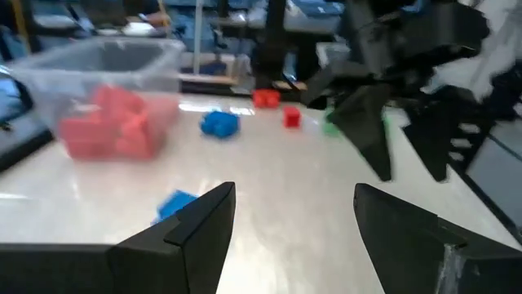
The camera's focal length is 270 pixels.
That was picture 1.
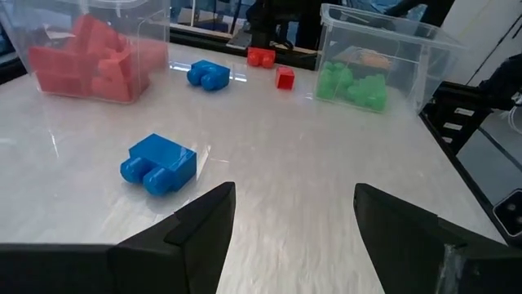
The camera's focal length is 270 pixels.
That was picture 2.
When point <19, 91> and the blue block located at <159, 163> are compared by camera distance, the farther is point <19, 91>.
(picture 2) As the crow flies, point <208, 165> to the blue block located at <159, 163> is 7 cm.
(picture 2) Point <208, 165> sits 33 cm from the camera.
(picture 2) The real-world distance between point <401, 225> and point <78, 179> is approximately 32 cm.
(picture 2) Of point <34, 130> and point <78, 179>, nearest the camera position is point <78, 179>.
